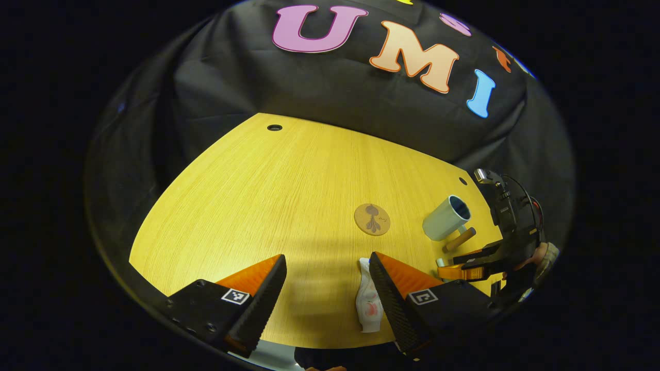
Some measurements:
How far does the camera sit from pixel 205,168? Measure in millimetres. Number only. 327
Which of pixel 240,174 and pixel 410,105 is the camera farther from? pixel 410,105
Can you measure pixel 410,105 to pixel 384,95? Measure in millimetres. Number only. 117
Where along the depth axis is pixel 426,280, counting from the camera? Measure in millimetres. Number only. 87
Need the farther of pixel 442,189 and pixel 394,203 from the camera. pixel 442,189
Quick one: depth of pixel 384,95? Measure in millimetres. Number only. 493
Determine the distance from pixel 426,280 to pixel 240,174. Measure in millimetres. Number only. 395
